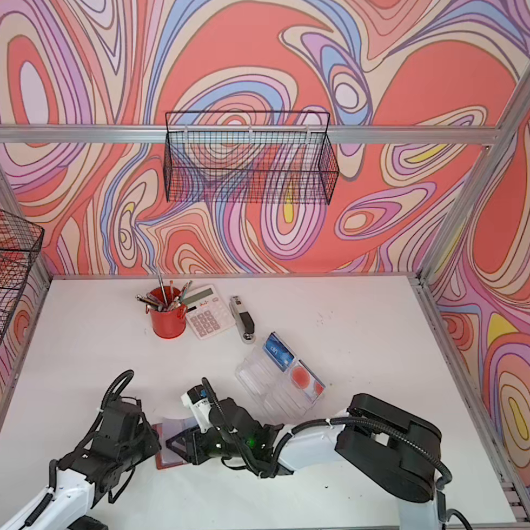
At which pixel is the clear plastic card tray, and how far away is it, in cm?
(285, 385), 92.6 cm
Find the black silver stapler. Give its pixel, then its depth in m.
(246, 324), 1.055 m
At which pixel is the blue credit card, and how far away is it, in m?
(276, 349), 0.954 m
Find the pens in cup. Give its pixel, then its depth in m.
(166, 302), 1.056 m
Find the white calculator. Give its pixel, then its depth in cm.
(212, 317), 111.4 cm
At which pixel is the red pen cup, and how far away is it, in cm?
(167, 309), 98.9 cm
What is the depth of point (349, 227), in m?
1.15
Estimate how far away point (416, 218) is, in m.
1.14
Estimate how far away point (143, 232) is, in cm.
116.1
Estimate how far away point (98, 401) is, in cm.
67.8
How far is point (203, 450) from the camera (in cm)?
78.4
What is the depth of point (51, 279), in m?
1.26
